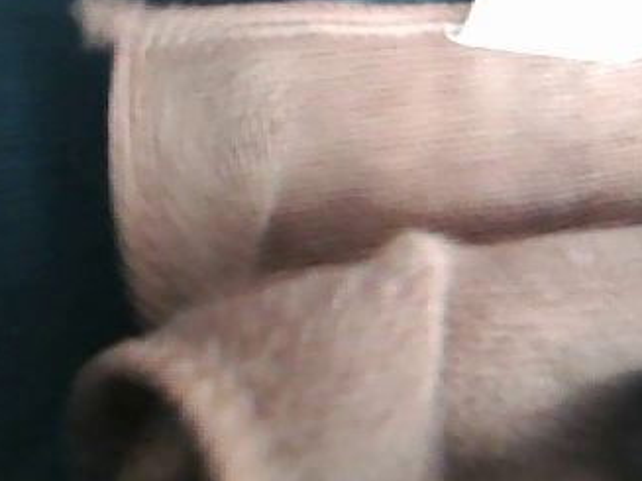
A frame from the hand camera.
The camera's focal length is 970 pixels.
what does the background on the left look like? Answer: Dark blue, almost black
pixel column 641, row 150 vs the towel at pixel column 556, row 271, which is further away Answer: pixel column 641, row 150
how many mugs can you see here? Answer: None
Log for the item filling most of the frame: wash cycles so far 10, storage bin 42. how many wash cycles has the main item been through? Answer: It has been through 10 wash cycles.
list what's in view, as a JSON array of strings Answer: ["folded tan towel-like cloth", "bright white patch"]
Which is farther out, pixel column 546, row 313 or pixel column 368, row 238? Answer: pixel column 368, row 238
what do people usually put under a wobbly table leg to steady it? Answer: Folded paper or cardboard
